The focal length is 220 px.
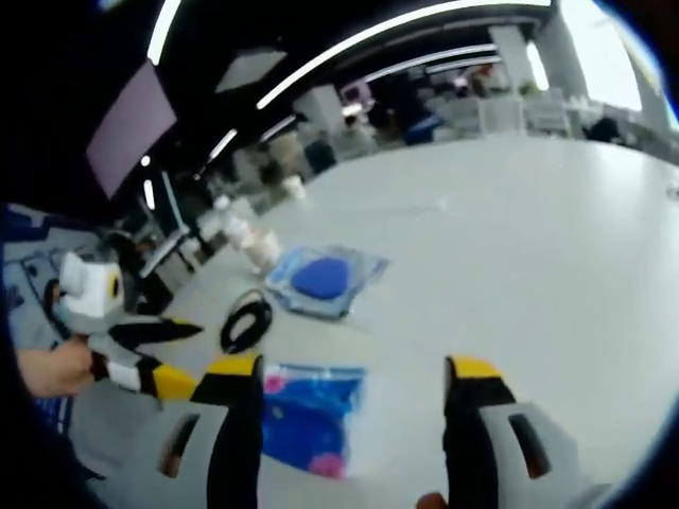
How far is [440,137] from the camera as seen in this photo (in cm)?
222.0

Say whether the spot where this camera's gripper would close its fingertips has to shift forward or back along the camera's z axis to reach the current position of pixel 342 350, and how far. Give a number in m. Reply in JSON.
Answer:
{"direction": "forward", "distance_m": 0.101}

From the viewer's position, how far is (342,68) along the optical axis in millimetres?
3637

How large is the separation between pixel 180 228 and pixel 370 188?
0.693m

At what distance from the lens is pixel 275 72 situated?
2.809 meters

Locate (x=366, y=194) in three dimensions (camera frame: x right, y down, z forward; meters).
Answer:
(0.045, -0.172, 0.587)

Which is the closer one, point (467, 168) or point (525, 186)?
point (525, 186)

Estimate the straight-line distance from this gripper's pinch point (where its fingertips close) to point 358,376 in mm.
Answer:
81

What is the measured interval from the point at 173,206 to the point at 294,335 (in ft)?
2.422

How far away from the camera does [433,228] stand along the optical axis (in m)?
0.344

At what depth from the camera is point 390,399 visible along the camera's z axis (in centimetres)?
16.4

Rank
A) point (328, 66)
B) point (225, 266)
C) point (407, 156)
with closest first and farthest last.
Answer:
point (225, 266), point (407, 156), point (328, 66)

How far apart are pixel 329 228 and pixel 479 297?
360mm

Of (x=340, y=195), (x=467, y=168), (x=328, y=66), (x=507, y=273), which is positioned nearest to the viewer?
(x=507, y=273)

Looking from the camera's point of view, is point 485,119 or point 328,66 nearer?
point 485,119

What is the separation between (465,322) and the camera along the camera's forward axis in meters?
0.194

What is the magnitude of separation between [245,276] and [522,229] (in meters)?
0.546

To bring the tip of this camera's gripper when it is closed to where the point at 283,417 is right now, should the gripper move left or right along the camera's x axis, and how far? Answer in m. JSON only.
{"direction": "left", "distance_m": 0.073}

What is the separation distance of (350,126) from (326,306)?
9.696ft

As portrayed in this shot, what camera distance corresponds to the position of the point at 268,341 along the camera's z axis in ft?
0.915

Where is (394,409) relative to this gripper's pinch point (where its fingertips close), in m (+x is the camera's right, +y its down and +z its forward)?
(0.026, 0.071, 0.027)

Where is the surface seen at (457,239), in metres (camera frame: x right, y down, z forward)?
(0.156, -0.028, 0.299)

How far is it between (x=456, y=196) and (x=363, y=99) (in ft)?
10.906

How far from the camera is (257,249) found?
37.7 cm

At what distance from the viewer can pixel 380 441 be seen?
0.441 ft

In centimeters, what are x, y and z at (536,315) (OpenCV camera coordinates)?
(18.1, 5.5, 15.8)

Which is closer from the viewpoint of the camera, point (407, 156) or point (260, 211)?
point (407, 156)
